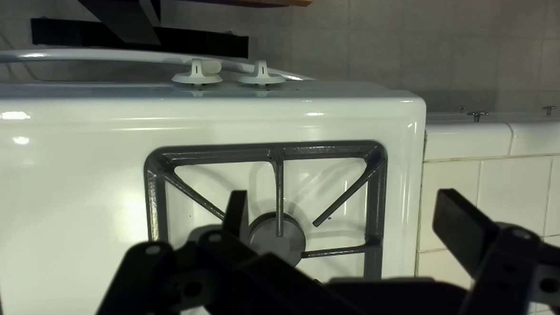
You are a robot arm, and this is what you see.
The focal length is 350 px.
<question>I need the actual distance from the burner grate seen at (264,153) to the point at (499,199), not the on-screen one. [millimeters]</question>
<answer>Roughly 302 millimeters in a straight line.</answer>
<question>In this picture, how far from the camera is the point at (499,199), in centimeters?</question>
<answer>Approximately 43.3 centimeters.</answer>
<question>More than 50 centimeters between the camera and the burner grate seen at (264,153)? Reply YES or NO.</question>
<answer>NO</answer>
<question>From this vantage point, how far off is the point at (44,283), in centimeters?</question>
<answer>Estimated at 33.2 centimeters.</answer>
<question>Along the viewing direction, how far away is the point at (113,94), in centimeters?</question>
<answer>Close to 33.0 centimeters.</answer>
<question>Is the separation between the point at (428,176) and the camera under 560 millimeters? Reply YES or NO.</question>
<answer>YES</answer>
